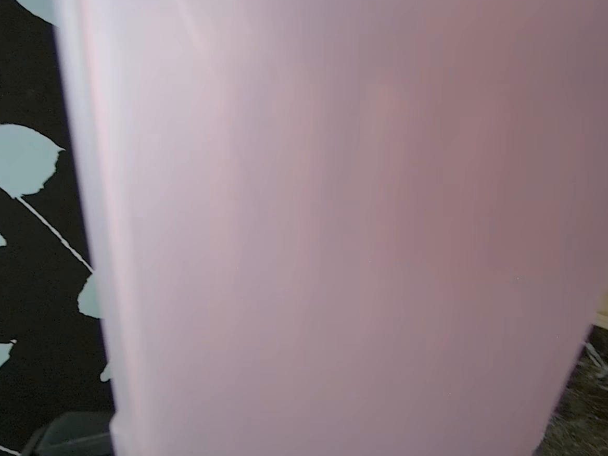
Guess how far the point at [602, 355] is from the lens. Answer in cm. 40.9 centimeters.
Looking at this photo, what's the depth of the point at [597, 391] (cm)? 38.7 centimeters.
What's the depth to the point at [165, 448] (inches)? 2.3 inches.
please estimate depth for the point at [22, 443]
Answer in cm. 47.2 centimeters.
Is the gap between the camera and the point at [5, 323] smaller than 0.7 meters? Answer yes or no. Yes.
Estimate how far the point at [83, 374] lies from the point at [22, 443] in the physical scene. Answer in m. 0.104 meters.
